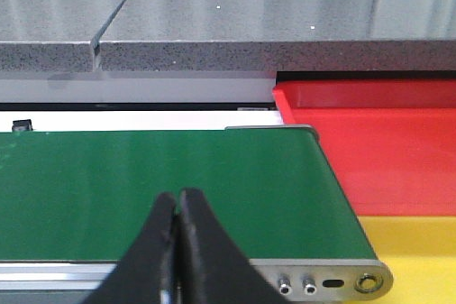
Prompt: Would cropping away the left half of this picture keep the part of the yellow tray @ (424, 249) in view?
Response: Yes.

Prompt: If someone blew on the red tray @ (393, 134) from the side facing the middle of the photo, which way would it drift in the image, left or right?
Response: Right.

